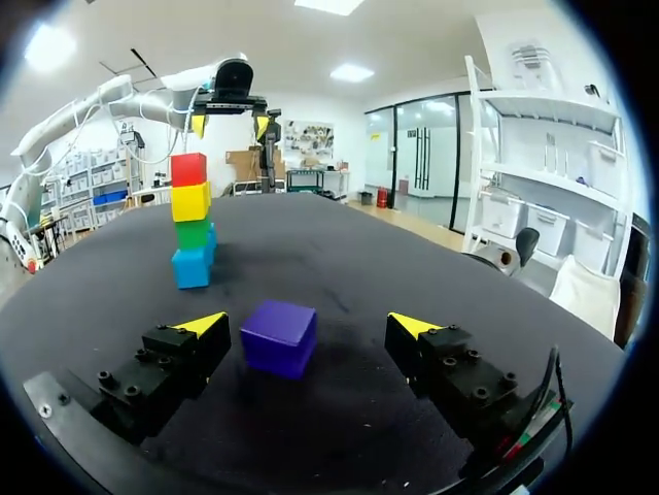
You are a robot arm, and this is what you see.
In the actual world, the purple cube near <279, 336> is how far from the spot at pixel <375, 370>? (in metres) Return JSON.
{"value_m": 0.06}
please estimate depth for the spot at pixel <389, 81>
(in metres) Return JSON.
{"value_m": 3.27}
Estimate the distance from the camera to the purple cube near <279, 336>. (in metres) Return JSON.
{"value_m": 0.09}
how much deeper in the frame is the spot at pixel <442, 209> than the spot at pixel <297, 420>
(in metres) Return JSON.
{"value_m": 3.24}
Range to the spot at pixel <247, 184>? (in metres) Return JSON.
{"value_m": 3.68}
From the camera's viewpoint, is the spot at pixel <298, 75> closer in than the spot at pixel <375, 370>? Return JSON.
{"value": false}
